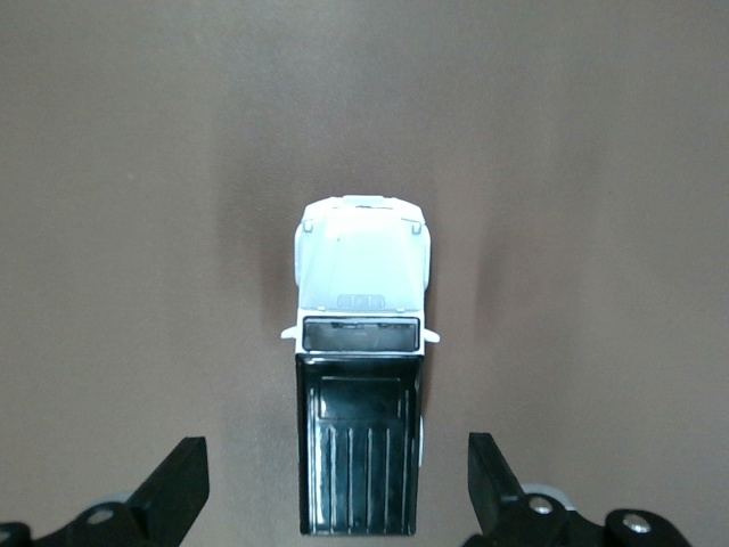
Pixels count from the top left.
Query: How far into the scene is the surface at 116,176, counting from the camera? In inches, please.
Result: 7.2 in
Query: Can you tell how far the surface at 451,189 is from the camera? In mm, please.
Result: 184 mm
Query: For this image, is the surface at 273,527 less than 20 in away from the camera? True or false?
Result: True
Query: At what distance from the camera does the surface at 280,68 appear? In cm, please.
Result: 17.4 cm
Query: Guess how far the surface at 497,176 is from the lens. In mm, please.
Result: 183 mm
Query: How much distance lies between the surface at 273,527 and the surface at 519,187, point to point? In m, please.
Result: 0.198 m
